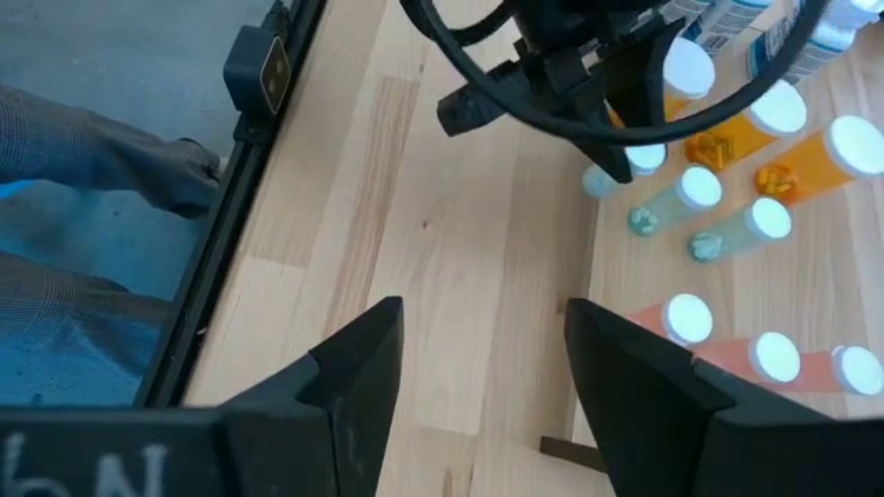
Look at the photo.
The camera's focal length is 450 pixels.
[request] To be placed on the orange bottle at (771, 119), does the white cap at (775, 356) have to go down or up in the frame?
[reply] up
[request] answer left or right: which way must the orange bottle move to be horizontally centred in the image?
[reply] left
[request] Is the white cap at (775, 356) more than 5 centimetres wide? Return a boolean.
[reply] false
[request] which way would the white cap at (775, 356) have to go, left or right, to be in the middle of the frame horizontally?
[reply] left
